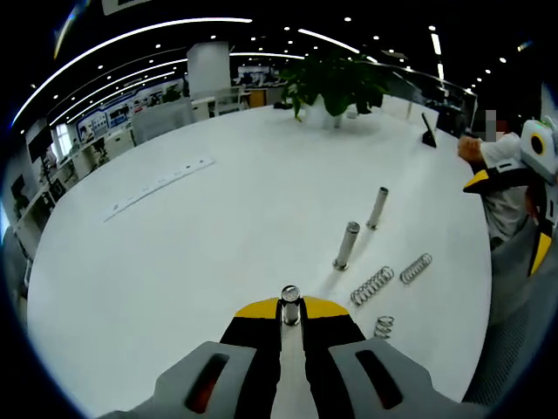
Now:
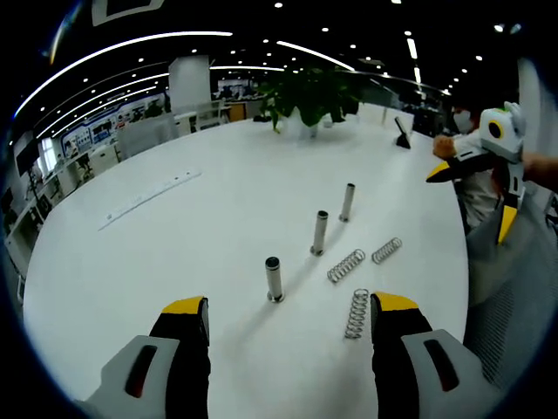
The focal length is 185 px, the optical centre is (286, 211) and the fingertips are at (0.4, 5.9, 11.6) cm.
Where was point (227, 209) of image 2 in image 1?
[242, 205]
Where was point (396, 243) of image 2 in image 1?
[426, 259]
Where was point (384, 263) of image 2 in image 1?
[412, 283]
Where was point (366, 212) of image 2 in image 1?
[393, 218]
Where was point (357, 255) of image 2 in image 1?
[385, 273]
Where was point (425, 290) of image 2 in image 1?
[449, 317]
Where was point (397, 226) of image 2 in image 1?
[425, 239]
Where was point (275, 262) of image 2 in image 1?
[293, 291]
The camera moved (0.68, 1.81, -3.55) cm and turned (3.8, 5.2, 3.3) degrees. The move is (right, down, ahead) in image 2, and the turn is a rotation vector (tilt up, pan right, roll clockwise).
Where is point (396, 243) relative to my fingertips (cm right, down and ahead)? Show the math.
Same point in image 1: (426, 259)
Lens distortion: too large to triangulate
Depth by eye ≈ 21.7 cm
Right of the camera ≈ 14.9 cm
Down from the camera ≈ 4.2 cm
From the fingertips = (right, down, depth) - fingertips = (14.9, 4.2, 21.7) - (0.4, 5.9, 11.6) = (14.5, -1.7, 10.1) cm
Is that point where the fingertips would close? no
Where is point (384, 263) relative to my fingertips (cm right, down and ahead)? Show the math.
Same point in image 1: (412, 283)
Lens distortion: too large to triangulate
Depth by eye ≈ 20.4 cm
Right of the camera ≈ 12.3 cm
Down from the camera ≈ 6.5 cm
From the fingertips = (right, down, depth) - fingertips = (12.3, 6.5, 20.4) - (0.4, 5.9, 11.6) = (11.9, 0.6, 8.8) cm
Is that point where the fingertips would close? no
